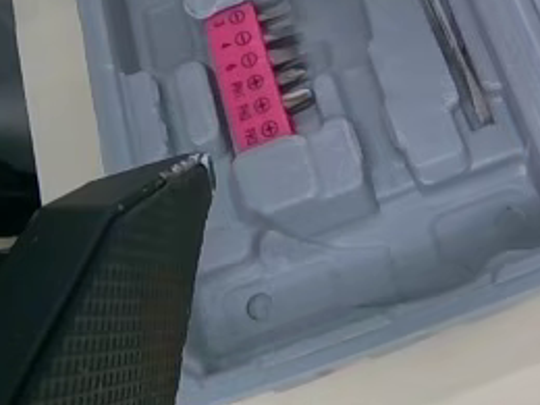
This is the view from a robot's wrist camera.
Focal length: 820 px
<question>Need the closer of the surface at (119, 219) and the screwdriver located at (428, 5) to the camera.</question>
<answer>The surface at (119, 219)</answer>
<question>Camera-to-surface at (318, 117) range in m?</question>
<answer>About 0.234 m</answer>
<question>Straight-line distance, the surface at (433, 15) to the surface at (362, 142) in m?</question>
<answer>About 0.042 m</answer>
<question>What's the z-distance of the surface at (433, 15) from the camera in m?</question>
<answer>About 0.227 m</answer>
<question>The surface at (501, 9): less than 0.5 m from camera? Yes or no?</question>
<answer>Yes</answer>
